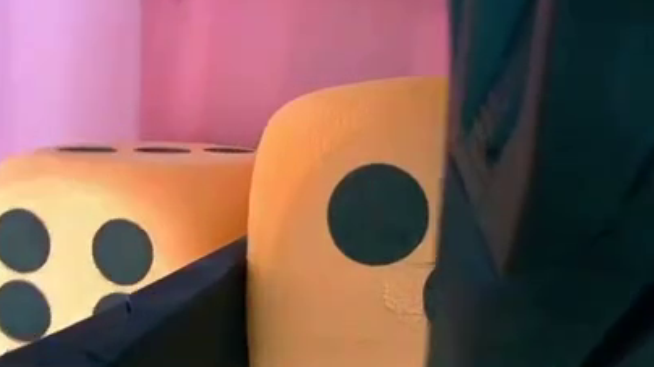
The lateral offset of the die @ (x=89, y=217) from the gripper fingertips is 6.9 centimetres to the left.
